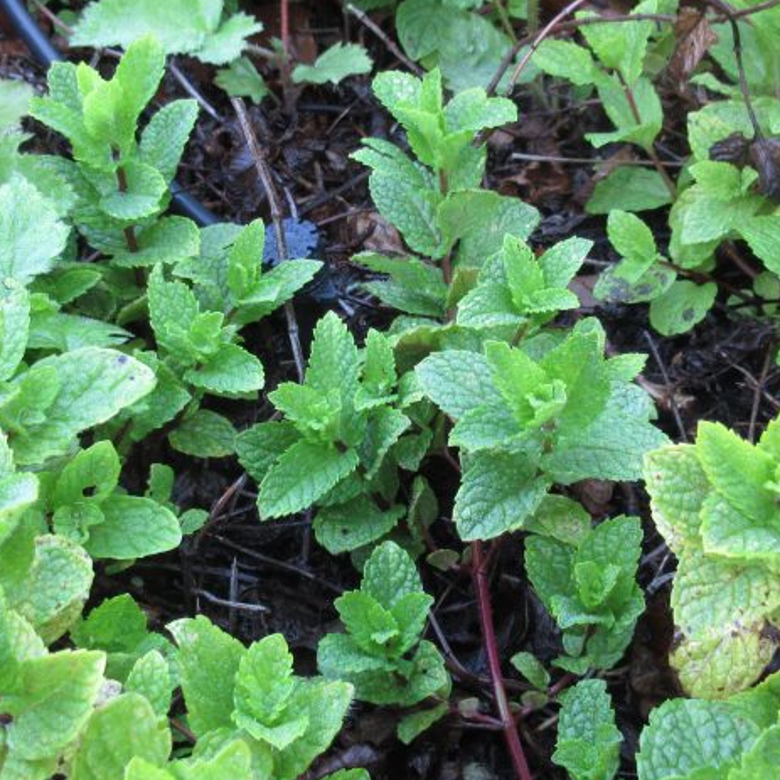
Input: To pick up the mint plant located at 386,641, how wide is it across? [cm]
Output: Around 2.4 centimeters, I'd say.
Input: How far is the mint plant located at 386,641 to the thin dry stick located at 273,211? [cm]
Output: Straight line: 12.9 centimeters.
